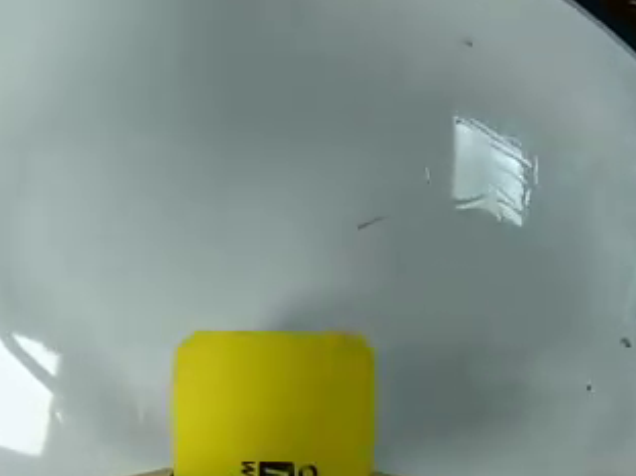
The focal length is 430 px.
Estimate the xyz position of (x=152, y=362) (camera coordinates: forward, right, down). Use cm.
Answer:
(16.6, -6.9, 5.2)

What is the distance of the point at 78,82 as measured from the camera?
0.186 meters

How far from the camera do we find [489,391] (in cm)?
20.7

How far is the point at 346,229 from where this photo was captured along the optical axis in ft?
0.670

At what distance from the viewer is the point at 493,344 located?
0.214 metres

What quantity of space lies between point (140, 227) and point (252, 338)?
10.7 cm

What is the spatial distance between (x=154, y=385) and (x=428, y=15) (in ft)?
0.906

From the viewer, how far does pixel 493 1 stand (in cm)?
28.9

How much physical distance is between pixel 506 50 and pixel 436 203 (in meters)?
0.153

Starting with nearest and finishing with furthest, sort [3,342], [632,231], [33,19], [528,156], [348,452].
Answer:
1. [348,452]
2. [3,342]
3. [33,19]
4. [528,156]
5. [632,231]

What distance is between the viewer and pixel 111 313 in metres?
0.166

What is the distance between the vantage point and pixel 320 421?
3.59 inches

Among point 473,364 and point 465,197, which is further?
point 465,197

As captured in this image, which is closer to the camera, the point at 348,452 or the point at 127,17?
the point at 348,452

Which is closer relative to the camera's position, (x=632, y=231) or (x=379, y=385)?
(x=379, y=385)

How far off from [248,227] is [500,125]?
0.568 feet

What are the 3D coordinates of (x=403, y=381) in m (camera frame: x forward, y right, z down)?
(0.195, 0.042, 0.067)

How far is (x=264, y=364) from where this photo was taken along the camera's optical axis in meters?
0.094

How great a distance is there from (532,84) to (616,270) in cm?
14.5

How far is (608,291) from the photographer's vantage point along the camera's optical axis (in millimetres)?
252

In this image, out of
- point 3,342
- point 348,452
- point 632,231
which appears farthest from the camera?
point 632,231

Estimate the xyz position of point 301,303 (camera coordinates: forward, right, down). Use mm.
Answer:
(190, -7, 29)

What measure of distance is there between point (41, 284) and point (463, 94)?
0.253 meters
